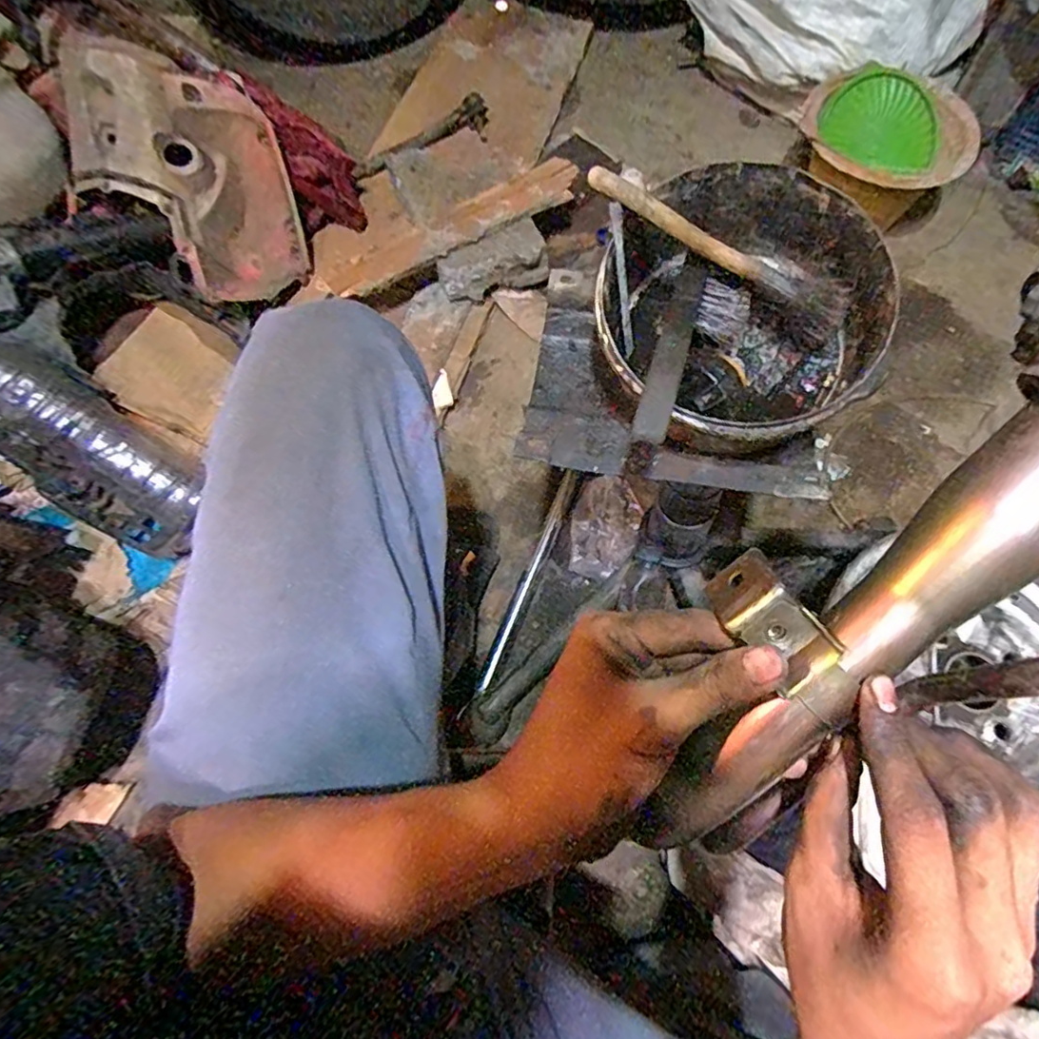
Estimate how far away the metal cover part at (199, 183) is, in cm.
83.6
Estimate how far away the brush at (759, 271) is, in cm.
42.1
